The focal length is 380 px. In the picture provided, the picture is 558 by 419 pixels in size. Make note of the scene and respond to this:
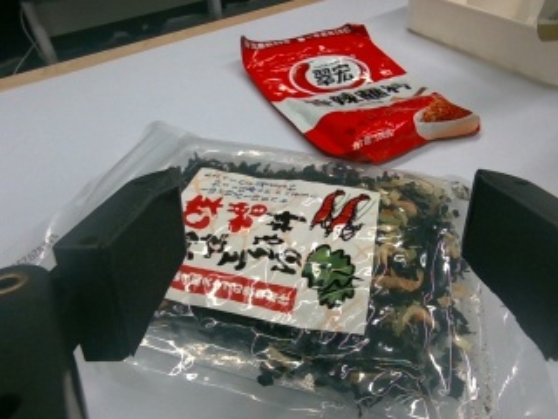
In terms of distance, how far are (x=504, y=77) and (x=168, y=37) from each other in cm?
40.5

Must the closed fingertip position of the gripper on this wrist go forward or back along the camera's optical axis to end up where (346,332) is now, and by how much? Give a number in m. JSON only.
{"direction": "forward", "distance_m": 0.062}

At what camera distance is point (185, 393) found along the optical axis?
16.6 centimetres

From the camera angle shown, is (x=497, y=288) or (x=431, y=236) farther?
(x=431, y=236)

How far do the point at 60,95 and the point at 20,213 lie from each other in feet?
0.525

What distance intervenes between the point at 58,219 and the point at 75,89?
7.16 inches

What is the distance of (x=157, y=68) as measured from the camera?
1.325 feet

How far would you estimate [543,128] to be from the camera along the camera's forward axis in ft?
1.059

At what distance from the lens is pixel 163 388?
0.168m

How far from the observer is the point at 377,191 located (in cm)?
24.0

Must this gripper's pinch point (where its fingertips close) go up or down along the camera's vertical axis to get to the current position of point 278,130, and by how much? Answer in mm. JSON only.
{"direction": "up", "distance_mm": 63}

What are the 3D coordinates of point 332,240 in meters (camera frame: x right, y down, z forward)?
(0.029, 0.017, 0.206)

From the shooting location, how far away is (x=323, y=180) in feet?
0.816

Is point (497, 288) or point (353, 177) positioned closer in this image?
point (497, 288)

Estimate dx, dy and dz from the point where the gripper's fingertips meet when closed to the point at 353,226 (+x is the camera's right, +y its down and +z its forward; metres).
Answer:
(0.031, 0.014, 0.105)

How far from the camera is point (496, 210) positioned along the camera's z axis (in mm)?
90

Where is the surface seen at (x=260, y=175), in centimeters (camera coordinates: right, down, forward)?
(-1.2, -2.3, 26.0)

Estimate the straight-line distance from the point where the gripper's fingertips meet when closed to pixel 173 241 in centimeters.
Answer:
4.1

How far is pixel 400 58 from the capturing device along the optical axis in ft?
1.387

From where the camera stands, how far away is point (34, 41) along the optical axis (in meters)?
1.471

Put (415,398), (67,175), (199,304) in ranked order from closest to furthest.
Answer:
(415,398), (199,304), (67,175)

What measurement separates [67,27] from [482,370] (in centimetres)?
180.9

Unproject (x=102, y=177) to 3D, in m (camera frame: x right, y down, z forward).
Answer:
(-0.126, -0.023, 0.278)

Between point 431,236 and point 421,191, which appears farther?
point 421,191

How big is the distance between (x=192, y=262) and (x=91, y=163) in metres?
0.146

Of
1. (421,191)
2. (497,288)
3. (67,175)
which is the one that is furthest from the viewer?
(67,175)

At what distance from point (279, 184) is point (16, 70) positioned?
2046 mm
